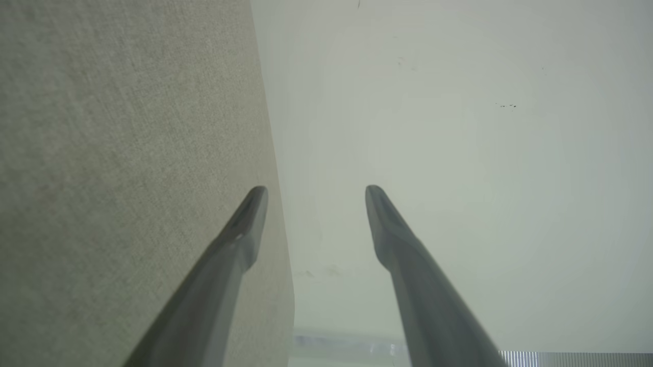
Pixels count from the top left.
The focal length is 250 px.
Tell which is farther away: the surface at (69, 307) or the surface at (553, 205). surface at (553, 205)
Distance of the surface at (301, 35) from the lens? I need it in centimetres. 52.7
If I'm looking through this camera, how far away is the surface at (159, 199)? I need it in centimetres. 16.0
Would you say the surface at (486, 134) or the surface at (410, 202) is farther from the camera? surface at (410, 202)
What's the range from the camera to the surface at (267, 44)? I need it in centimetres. 54.2
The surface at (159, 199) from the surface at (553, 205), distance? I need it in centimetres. 92.6
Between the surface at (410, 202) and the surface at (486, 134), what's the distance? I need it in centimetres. 26.6
